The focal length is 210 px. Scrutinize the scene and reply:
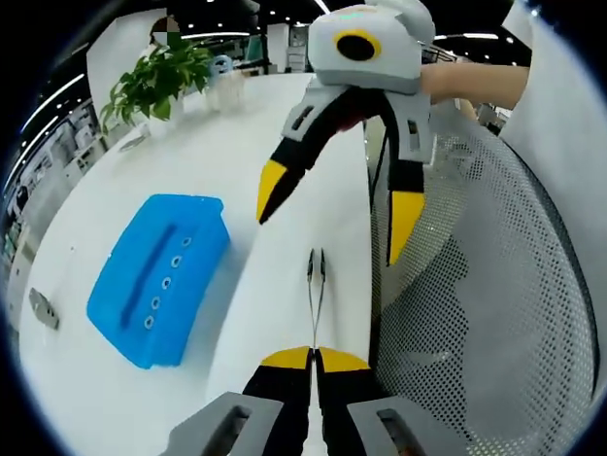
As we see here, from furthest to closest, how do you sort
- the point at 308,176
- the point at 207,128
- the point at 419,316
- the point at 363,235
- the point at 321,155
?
the point at 207,128
the point at 321,155
the point at 308,176
the point at 363,235
the point at 419,316

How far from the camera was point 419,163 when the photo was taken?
10.9 centimetres

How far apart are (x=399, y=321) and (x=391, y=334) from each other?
0.053 feet

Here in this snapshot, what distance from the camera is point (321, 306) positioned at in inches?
6.75

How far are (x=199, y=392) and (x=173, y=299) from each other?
0.09 m

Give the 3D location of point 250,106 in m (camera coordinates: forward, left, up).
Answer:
(0.580, 0.181, 0.405)

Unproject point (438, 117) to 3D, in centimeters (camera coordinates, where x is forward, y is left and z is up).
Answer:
(20.6, -17.9, 15.8)

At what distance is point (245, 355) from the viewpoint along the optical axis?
0.469ft

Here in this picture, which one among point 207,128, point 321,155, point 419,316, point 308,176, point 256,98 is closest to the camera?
point 419,316

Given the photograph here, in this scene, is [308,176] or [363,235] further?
[308,176]

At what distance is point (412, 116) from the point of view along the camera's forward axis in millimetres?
109

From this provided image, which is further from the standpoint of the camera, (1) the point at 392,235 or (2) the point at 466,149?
(2) the point at 466,149

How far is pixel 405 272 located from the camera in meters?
0.20

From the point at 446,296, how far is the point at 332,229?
14.3 cm

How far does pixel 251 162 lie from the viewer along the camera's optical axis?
329 mm

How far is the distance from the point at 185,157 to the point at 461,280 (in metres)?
0.51

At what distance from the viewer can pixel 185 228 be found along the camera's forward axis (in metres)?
0.23

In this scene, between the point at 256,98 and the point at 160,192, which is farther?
the point at 256,98

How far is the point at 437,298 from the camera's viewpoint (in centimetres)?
16.4

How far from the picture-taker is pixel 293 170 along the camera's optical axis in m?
0.15

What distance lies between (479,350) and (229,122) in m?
0.66

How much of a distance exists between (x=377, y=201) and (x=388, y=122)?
6.31 inches

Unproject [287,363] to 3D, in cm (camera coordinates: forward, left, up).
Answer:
(7.9, 0.8, -6.1)
